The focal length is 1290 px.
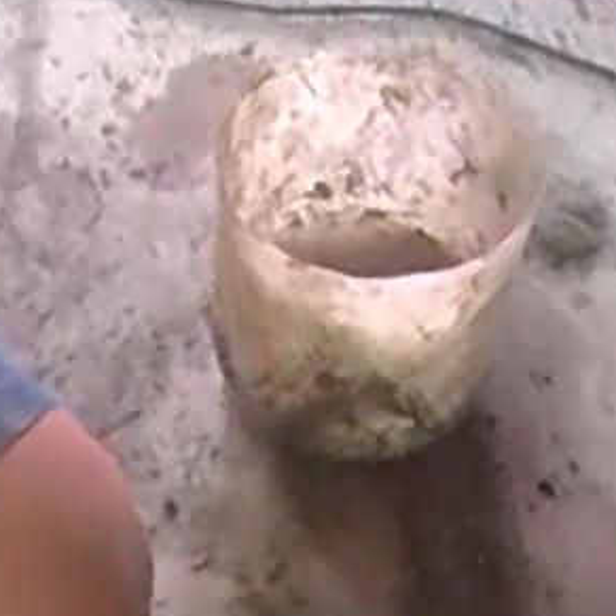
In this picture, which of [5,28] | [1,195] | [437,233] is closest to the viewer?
[437,233]

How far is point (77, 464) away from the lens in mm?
457

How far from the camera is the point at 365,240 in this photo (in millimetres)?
754

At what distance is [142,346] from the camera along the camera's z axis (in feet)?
2.413

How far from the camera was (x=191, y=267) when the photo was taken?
2.504ft

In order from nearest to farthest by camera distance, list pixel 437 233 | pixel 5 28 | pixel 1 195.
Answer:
pixel 437 233, pixel 1 195, pixel 5 28

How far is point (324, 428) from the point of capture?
656mm

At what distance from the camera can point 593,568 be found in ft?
2.198

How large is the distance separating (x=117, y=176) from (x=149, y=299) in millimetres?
99

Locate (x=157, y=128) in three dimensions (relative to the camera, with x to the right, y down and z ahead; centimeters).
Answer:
(-10.0, -11.9, 84.9)

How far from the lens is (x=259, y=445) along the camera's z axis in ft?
2.235

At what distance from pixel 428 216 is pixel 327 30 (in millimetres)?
232

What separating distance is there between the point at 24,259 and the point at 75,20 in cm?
21.0

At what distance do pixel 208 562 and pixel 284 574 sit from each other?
0.040 m

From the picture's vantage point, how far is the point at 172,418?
27.89 inches

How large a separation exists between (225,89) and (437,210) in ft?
0.701

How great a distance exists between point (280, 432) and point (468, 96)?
0.650 ft

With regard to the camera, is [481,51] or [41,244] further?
[481,51]

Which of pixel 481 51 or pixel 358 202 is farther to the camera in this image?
pixel 481 51

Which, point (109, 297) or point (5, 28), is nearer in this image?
point (109, 297)

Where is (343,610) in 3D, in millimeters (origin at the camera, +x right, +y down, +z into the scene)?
(17, 144, 636)

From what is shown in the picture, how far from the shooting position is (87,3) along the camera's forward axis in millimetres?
912

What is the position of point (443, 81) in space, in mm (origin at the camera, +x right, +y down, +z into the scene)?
(70, -117, 664)
